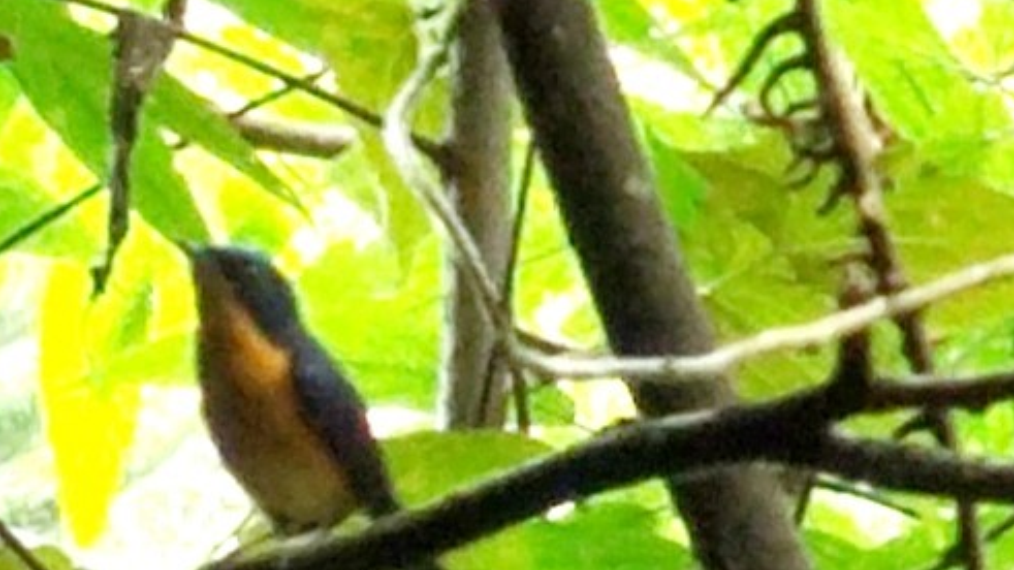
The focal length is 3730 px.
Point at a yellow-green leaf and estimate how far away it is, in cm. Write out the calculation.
Pixel: (87, 391)
Edge pixels: (83, 271), (85, 544)
Size in pixels = √((85 − 83)² + (544 − 271)²) = 273 px
Real size ≈ 12.6 cm
Depth = focal length × real size / size in pixels = 3730 × 12.6 / 273 = 172.2 cm
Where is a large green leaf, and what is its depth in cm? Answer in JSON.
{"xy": [79, 98], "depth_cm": 129.5}
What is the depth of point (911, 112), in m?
1.56
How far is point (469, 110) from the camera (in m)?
1.41
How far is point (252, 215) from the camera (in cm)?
184.0
